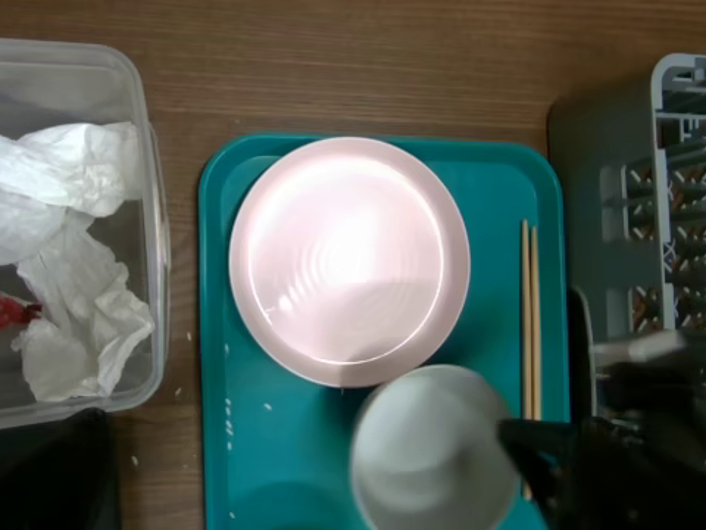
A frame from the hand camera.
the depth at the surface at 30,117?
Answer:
About 30.6 centimeters.
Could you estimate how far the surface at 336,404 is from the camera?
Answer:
About 37.3 centimeters.
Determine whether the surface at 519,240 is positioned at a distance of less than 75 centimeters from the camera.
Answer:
Yes.
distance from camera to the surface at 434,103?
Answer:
About 40.9 centimeters.
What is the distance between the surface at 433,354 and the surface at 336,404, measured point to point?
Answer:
About 9.0 centimeters.
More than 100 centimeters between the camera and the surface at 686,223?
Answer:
No.
